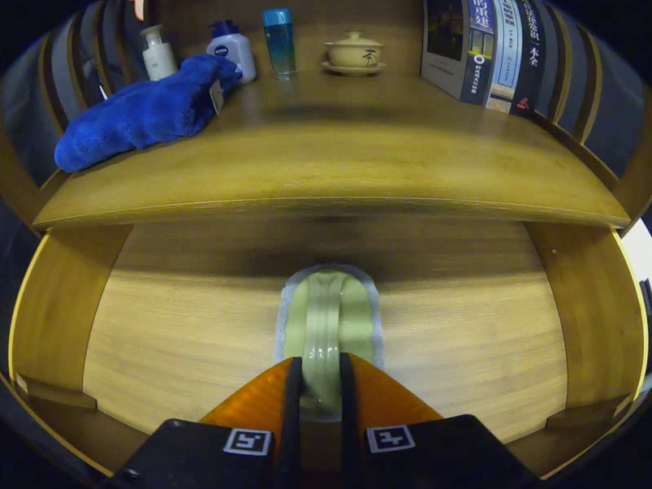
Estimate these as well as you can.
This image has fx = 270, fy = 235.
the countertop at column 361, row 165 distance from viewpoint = 14.3 cm.
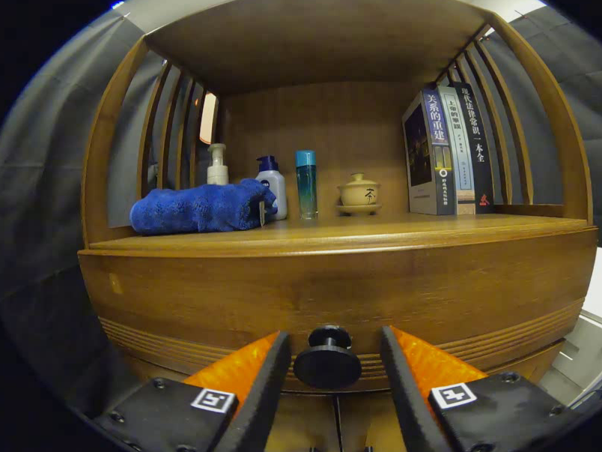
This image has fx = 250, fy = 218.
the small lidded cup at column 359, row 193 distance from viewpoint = 43.8 cm.
